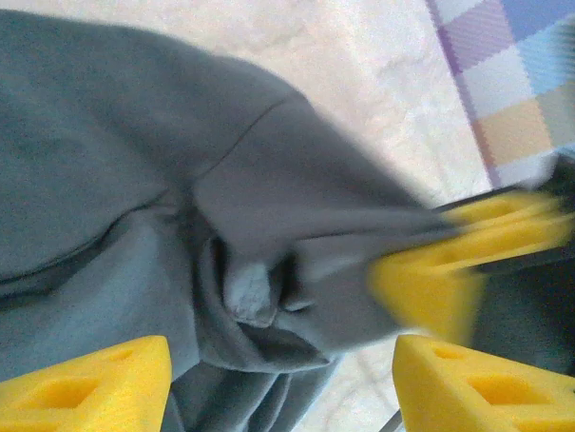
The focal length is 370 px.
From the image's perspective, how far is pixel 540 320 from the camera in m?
0.116

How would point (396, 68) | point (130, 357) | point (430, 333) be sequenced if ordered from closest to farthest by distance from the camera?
point (130, 357)
point (430, 333)
point (396, 68)

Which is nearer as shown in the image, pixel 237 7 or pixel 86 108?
pixel 86 108

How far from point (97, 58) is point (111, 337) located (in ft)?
0.493

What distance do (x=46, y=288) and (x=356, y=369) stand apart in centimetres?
25.8

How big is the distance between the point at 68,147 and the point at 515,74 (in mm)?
655

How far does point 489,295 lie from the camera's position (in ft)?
0.378

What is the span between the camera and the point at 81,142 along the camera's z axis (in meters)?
0.197

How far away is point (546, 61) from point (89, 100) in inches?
25.18

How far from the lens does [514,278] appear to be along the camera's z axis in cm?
11.1

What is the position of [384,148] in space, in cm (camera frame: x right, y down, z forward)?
(11.2, -7.7, 43.2)

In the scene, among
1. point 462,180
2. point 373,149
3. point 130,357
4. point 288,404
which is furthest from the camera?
point 462,180

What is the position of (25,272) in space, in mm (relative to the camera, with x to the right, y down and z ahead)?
(-123, 27, 171)

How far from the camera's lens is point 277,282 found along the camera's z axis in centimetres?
19.3

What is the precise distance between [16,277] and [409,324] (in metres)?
0.176

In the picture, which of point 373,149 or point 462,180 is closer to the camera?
point 373,149

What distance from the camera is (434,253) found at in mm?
136

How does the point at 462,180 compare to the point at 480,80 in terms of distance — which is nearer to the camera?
the point at 462,180

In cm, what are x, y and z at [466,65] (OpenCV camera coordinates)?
(30.8, -26.0, 64.4)

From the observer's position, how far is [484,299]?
0.116 meters

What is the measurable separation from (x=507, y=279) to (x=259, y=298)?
4.64 inches

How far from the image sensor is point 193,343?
203 millimetres

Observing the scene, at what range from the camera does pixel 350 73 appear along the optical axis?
16.69 inches
